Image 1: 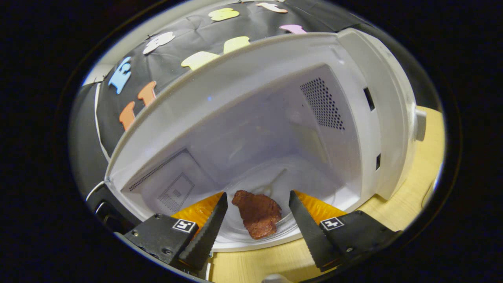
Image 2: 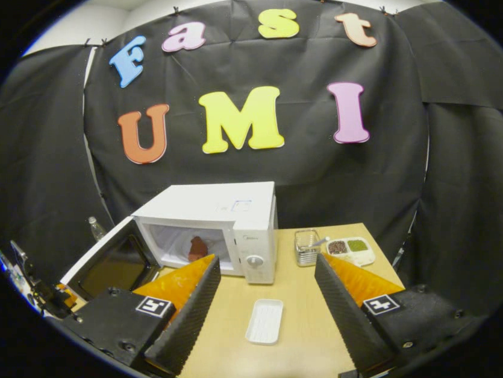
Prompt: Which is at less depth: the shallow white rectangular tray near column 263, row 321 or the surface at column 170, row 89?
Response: The shallow white rectangular tray near column 263, row 321

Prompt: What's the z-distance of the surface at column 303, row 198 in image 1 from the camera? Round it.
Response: 11 cm

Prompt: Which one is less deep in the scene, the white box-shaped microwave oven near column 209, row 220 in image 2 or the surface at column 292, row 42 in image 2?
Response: The white box-shaped microwave oven near column 209, row 220 in image 2

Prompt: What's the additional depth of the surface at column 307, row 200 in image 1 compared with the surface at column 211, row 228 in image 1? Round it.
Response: 3 cm

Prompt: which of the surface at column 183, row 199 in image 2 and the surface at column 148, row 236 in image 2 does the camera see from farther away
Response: The surface at column 183, row 199 in image 2

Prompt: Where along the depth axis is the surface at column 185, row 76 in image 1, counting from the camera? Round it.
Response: 7 cm

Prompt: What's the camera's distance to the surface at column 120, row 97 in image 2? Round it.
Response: 75 cm

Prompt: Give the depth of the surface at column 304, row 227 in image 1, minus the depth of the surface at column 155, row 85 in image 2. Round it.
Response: -65 cm

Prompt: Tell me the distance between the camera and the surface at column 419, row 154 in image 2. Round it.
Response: 66 cm

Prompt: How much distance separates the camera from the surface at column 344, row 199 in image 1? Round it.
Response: 16 cm

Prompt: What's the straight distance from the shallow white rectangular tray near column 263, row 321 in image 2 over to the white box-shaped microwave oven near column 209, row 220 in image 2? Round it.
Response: 32 cm

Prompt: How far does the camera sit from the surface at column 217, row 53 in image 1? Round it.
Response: 43 cm

